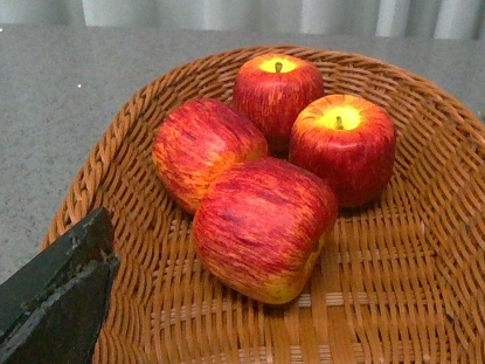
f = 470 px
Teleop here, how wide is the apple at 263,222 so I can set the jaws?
I'd say 62 mm.
